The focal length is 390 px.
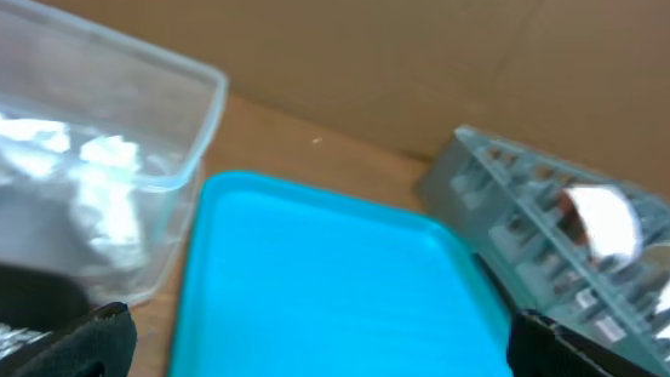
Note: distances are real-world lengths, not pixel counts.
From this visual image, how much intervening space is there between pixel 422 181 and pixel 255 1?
0.336m

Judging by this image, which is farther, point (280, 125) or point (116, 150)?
point (280, 125)

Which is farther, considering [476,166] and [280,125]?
[280,125]

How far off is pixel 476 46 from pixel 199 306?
1.712ft

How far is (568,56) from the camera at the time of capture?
0.606 metres

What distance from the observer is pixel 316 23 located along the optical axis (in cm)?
53.9

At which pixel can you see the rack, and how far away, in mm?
(565, 257), 361 mm

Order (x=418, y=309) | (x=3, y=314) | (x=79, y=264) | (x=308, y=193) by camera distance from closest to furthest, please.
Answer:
(x=3, y=314)
(x=79, y=264)
(x=418, y=309)
(x=308, y=193)

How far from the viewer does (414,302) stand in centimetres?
37.2

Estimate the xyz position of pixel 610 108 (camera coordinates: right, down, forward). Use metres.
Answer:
(0.460, -0.134, 0.665)

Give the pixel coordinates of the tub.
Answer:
(116, 148)

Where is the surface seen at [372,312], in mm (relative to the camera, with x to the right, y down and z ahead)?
(32, 106, 339)

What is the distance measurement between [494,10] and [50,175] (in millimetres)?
566

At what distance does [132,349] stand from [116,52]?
316 mm

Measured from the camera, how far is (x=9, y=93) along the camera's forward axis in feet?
1.149

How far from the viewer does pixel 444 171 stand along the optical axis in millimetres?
540

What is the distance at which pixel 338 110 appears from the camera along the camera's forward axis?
61.8 cm

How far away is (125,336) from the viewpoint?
90mm

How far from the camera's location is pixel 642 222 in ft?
2.405

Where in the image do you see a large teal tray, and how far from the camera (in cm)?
(322, 281), 34.3 cm
